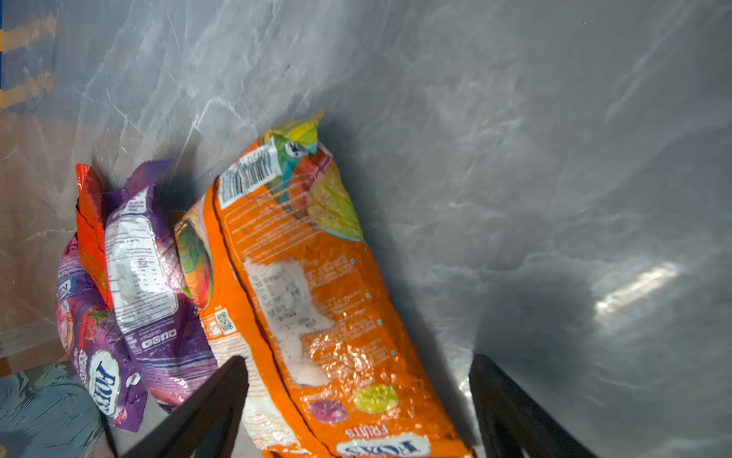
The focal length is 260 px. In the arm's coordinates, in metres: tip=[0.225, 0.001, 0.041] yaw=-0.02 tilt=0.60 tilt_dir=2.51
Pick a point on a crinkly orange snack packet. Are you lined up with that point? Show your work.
Crinkly orange snack packet: at (317, 297)
Going straight down, the gripper lands at: (361, 359)
Gap right in the picture ≈ -0.017 m
Gap up in the picture ≈ 0.022 m
Picture right, in the arm's axes = (cos(yaw), sin(yaw)) = (cos(-0.02), sin(-0.02)) = (1.000, -0.020)
Picture up, in the arm's axes = (-sin(yaw), cos(yaw)) = (0.020, 1.000)
Move = gap right × picture right + gap up × picture up = -0.017 × (1.000, -0.020) + 0.022 × (0.020, 1.000) = (-0.017, 0.022) m
Goal = tip + move = (0.225, 0.001) + (-0.017, 0.022) = (0.208, 0.023) m
Distance to move = √((-0.017)² + 0.022²) = 0.028 m
Lined up (within 0.02 m)? 0.028 ≥ 0.02, so no
